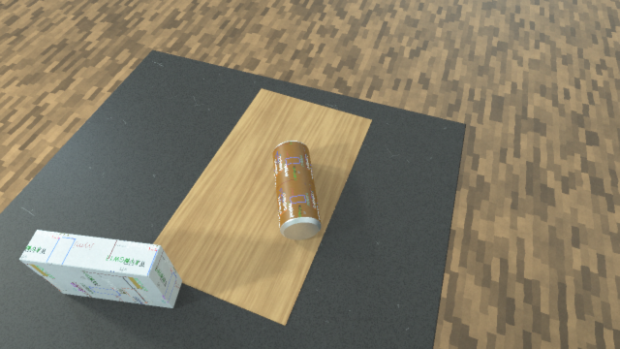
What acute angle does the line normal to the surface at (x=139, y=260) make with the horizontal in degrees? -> about 90°
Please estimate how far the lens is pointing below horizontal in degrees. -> about 53°
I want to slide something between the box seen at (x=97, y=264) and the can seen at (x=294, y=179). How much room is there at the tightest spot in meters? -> about 0.132 metres
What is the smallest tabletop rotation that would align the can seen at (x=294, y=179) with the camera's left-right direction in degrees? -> about 83°
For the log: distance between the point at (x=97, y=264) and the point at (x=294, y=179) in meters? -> about 0.243 metres
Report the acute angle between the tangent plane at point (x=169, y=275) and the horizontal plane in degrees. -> about 90°
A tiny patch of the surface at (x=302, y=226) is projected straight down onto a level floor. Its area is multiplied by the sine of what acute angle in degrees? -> about 2°
